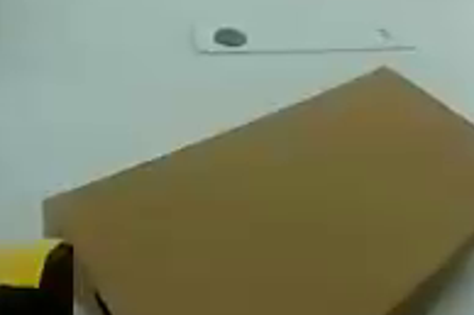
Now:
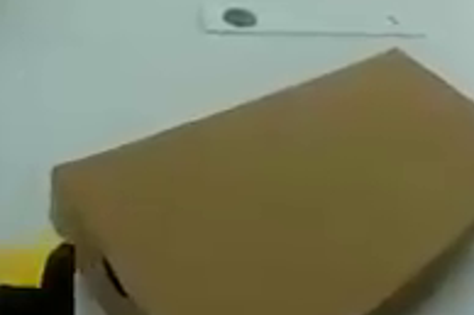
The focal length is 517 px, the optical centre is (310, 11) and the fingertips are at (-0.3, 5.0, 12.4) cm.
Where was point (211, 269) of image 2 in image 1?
[201, 297]
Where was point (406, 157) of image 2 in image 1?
[396, 177]
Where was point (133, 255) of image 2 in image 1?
[123, 285]
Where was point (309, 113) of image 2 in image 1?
[298, 135]
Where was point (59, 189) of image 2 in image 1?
[50, 221]
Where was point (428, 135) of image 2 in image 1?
[418, 153]
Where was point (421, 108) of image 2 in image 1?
[412, 125]
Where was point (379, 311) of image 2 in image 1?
out of view
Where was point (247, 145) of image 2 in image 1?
[236, 170]
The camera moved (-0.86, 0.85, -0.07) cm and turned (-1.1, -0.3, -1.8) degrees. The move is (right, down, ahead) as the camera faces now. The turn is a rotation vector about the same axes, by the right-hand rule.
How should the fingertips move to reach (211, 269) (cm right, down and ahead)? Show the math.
Match in image 1: (201, 297)
Lens distortion: too large to triangulate
Depth by eye ≈ 21.9 cm
Right of the camera ≈ -4.7 cm
Down from the camera ≈ 12.2 cm
From the fingertips = (right, down, depth) - fingertips = (-4.7, 12.2, 21.9) - (-0.3, 5.0, 12.4) = (-4.4, 7.2, 9.5) cm
Would the fingertips close on that exact spot? no
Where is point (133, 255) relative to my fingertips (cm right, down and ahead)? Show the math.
Match in image 1: (123, 285)
Lens distortion: too large to triangulate
Depth by eye ≈ 21.4 cm
Right of the camera ≈ -8.4 cm
Down from the camera ≈ 11.5 cm
From the fingertips = (right, down, depth) - fingertips = (-8.4, 11.5, 21.4) - (-0.3, 5.0, 12.4) = (-8.1, 6.5, 9.0) cm
Would the fingertips close on that exact spot? no
